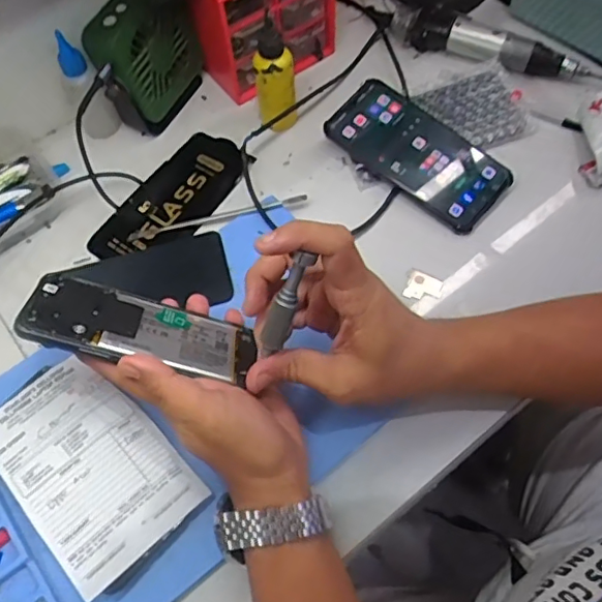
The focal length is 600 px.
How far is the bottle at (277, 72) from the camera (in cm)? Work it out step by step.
Edges: (266, 13), (281, 131)
True span parallel to the image plane ≈ 10.8 cm
Span in pixels = √((281 − 266)² + (131 − 13)²) = 119 px
Distance = focal length × true span / span in pixels = 600 × 10.8 / 119 = 54.5 cm
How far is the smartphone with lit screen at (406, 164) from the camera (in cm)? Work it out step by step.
Edges: (342, 104), (491, 207)
True span parallel to the image plane ≈ 16.5 cm
Span in pixels = √((491 − 342)² + (207 − 104)²) = 181 px
Distance = focal length × true span / span in pixels = 600 × 16.5 / 181 = 54.7 cm
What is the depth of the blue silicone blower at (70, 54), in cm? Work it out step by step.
Edges: (56, 29), (79, 77)
True span parallel to the image plane ≈ 4.6 cm
Span in pixels = √((79 − 56)² + (77 − 29)²) = 53 px
Distance = focal length × true span / span in pixels = 600 × 4.6 / 53 = 52.1 cm
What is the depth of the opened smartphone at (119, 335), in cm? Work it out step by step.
Edges: (26, 301), (250, 368)
True span parallel to the image plane ≈ 16.1 cm
Span in pixels = √((250 − 26)² + (368 − 301)²) = 234 px
Distance = focal length × true span / span in pixels = 600 × 16.1 / 234 = 41.3 cm
